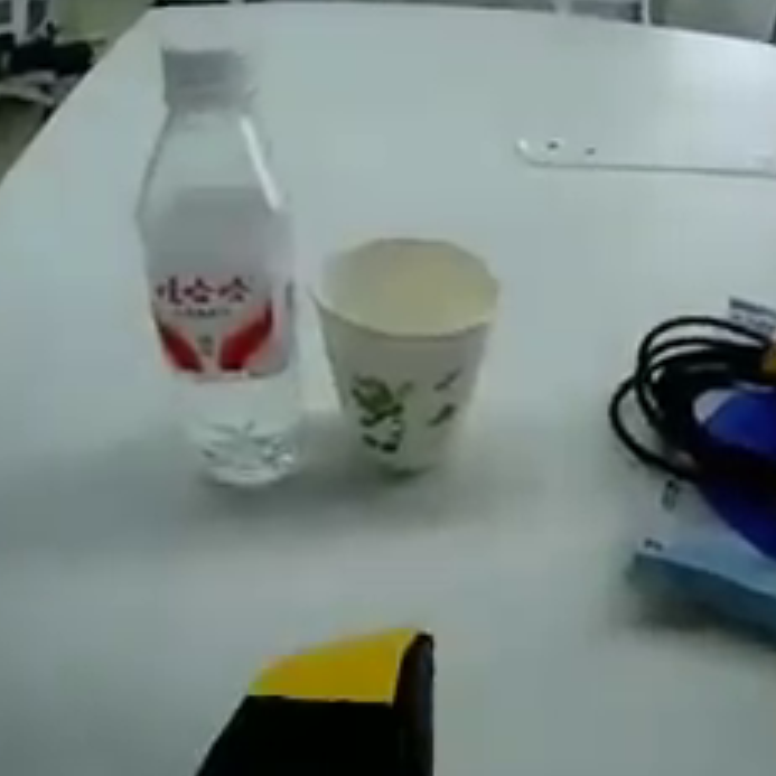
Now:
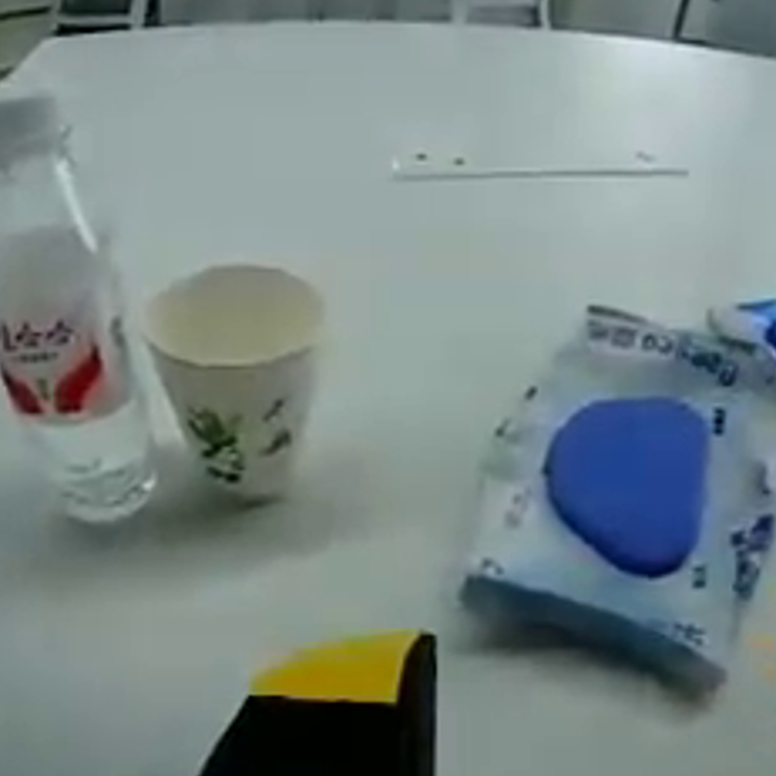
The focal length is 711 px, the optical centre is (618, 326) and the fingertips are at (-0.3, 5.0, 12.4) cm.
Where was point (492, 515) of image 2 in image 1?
[650, 496]
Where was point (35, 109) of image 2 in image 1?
[214, 60]
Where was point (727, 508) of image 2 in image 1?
out of view
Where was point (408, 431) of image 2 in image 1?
[561, 411]
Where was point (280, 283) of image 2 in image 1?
[454, 258]
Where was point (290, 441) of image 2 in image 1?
[453, 414]
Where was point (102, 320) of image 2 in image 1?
[277, 281]
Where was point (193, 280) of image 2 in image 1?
[359, 250]
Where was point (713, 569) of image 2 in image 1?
out of view
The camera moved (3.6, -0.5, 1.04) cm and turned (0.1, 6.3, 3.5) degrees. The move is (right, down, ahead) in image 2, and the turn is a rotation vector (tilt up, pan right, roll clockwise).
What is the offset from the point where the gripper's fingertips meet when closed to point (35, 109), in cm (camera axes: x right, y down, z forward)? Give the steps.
Same point in image 1: (214, 60)
Lens distortion: too large to triangulate
Depth by eye: about 15.2 cm
Right of the camera: about -17.6 cm
Down from the camera: about -6.5 cm
From the fingertips = (right, down, depth) - fingertips = (-17.6, -6.5, 15.2) - (-0.3, 5.0, 12.4) = (-17.3, -11.5, 2.8) cm
Between the fingers? no
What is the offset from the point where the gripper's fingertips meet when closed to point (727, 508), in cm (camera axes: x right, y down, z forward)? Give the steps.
Same point in image 1: out of view, so can't triangulate
Depth by eye: about 31.7 cm
Right of the camera: about 5.0 cm
Down from the camera: about 8.4 cm
From the fingertips = (right, down, depth) - fingertips = (5.0, 8.4, 31.7) - (-0.3, 5.0, 12.4) = (5.3, 3.4, 19.3) cm
Between the fingers? no
